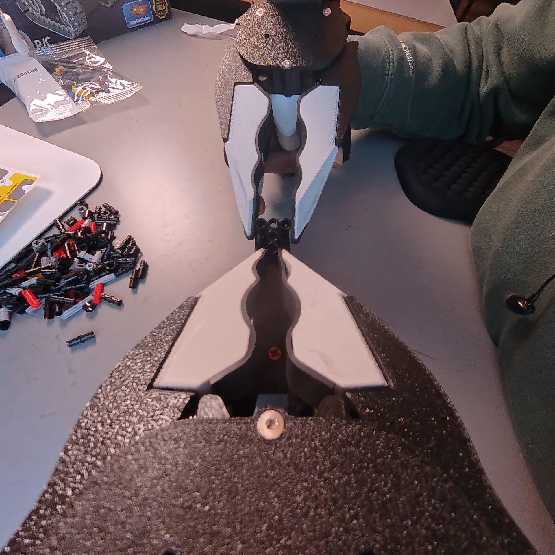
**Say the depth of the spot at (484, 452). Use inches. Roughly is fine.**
The depth is 7 in.

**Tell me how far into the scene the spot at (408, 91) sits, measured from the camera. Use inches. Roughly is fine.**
Depth: 10 in.

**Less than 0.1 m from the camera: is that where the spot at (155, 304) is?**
No

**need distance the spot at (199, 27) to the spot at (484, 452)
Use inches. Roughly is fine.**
26 in or so.

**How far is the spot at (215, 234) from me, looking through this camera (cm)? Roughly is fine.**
I'd say 22 cm.

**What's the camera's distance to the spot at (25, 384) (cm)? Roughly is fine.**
That's 15 cm.

